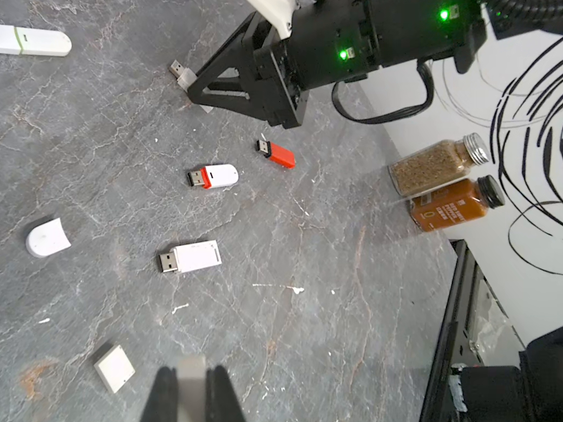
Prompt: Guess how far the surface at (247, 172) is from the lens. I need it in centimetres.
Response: It's roughly 35.3 cm from the lens.

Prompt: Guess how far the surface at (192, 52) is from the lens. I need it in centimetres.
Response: It's roughly 34.6 cm from the lens.

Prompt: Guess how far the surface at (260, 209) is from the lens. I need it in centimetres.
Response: It's roughly 35.2 cm from the lens.

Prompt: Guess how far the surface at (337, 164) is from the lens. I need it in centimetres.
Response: It's roughly 50.2 cm from the lens.

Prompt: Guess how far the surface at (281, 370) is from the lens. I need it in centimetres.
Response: It's roughly 30.8 cm from the lens.

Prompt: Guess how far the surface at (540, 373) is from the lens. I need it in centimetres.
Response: It's roughly 44.5 cm from the lens.

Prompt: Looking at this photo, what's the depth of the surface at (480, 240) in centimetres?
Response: Maybe 75.5 cm.

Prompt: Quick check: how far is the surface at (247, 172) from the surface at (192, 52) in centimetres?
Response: 12.7 cm or so.

